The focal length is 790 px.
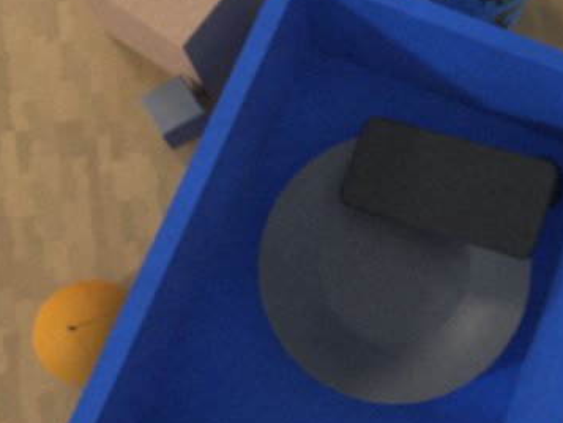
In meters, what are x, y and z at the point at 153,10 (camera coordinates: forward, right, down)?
(0.533, -0.081, -0.131)

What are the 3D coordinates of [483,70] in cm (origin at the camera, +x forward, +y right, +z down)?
(52.2, 13.7, -9.7)

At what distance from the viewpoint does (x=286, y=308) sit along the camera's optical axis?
56.0 cm

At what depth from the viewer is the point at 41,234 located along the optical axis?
2.005 feet

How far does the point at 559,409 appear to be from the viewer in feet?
1.419

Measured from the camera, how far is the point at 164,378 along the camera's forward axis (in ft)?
1.867

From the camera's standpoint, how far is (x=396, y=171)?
55.3cm

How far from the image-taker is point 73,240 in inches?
23.93

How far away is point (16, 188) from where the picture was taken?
0.620 meters

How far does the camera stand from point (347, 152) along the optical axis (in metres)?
0.576

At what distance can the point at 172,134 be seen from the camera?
1.933 feet
